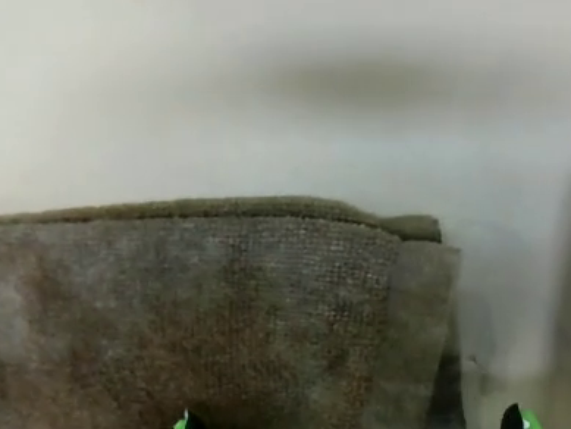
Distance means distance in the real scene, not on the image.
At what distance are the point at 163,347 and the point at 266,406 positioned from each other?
3.5 centimetres

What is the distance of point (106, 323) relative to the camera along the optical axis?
0.155m

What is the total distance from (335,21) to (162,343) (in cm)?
10.6

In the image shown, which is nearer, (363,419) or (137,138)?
(363,419)

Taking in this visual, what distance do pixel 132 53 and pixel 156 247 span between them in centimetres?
6.0

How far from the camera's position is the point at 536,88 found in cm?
14.2

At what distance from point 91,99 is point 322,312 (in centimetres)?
9.6

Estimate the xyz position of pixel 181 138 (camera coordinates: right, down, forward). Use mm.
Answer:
(-31, -23, 156)

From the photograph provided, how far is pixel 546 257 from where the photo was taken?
5.76 inches

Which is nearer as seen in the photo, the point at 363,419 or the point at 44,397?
the point at 363,419

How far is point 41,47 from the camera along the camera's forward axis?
0.159 m

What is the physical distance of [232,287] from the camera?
0.484 ft

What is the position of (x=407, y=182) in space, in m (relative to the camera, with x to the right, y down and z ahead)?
(0.034, -0.009, 0.150)

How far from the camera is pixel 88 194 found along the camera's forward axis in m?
0.161

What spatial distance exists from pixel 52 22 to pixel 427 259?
0.138 m

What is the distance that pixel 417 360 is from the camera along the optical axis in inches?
5.21

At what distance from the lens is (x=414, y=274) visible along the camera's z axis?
0.134 metres

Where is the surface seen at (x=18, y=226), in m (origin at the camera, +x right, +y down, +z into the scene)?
(-0.085, 0.002, 0.157)

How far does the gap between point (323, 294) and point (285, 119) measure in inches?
2.00

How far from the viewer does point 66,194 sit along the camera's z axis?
0.162m

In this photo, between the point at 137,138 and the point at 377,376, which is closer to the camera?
the point at 377,376
